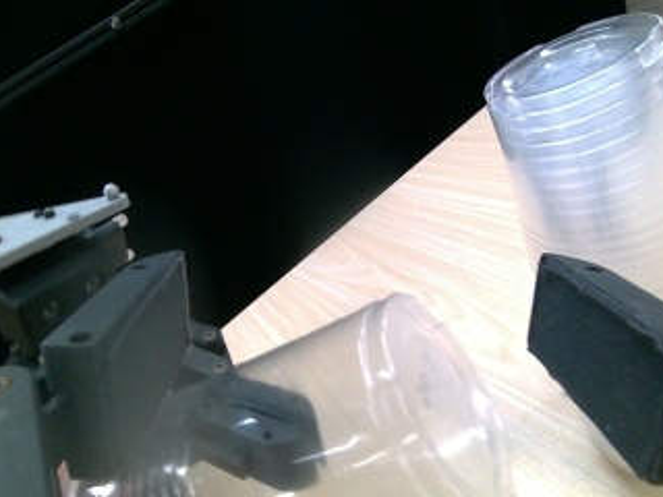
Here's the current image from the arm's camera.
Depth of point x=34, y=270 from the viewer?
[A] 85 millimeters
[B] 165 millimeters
B
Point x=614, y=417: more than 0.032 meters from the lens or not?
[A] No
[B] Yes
B
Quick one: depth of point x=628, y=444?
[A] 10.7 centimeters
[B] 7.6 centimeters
B
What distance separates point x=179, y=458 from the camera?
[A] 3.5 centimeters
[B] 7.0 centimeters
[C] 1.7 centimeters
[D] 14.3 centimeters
D
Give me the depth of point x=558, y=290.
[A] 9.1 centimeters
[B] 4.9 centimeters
A
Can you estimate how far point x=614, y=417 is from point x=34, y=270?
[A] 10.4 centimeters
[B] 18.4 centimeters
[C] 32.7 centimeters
B
